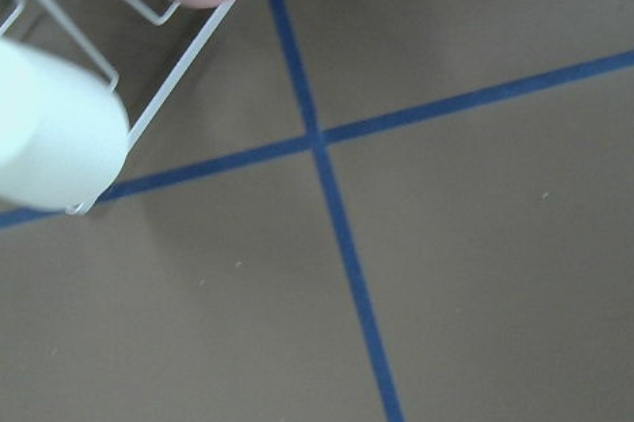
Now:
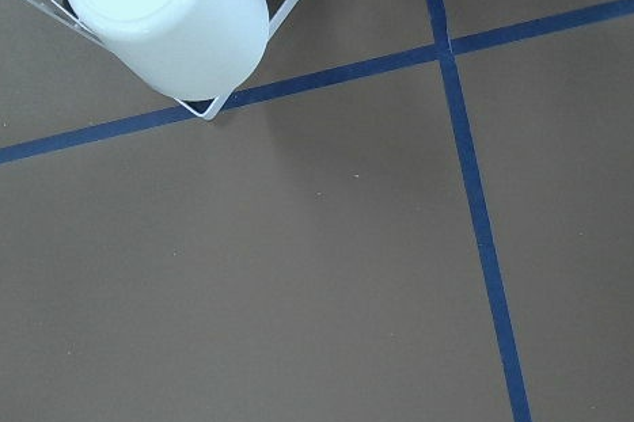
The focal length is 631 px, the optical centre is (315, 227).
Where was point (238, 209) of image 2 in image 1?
[117, 305]
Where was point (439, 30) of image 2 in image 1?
[309, 121]
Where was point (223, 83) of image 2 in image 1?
[82, 196]
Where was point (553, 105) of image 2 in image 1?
[420, 191]
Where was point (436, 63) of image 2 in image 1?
[309, 152]
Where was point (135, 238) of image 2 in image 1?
[8, 340]
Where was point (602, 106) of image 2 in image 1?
[465, 191]
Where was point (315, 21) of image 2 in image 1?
[188, 113]
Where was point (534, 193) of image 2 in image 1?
[408, 276]
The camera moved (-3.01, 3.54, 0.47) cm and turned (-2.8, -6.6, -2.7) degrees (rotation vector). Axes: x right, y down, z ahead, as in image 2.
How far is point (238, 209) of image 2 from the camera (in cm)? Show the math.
In image 1: (117, 305)
Lens distortion: small
Without the rotation = (117, 305) rotated by (2.8, 6.6, 2.7) degrees = (192, 265)
Parallax in y = 265 - 209 = 56 px
Pixels from centre = 265 - 227 = 38 px
Depth = (focal length * move down - pixels from centre * move ahead) / parallax = (631 * 3.54 - 38 * 0.47) / 56 = (2233.74 - 17.86) / 56 = 2215.88 / 56 = 39.6 cm
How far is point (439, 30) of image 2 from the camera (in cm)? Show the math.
In image 1: (309, 121)
Lens distortion: small
Without the rotation = (309, 121) rotated by (2.8, 6.6, 2.7) degrees = (388, 90)
Parallax in y = 90 - 30 = 60 px
Pixels from centre = 90 - 227 = -137 px
Depth = (focal length * move down - pixels from centre * move ahead) / parallax = (631 * 3.54 - (-137) * 0.47) / 60 = (2233.74 - (-64.39)) / 60 = 2298.13 / 60 = 38.3 cm
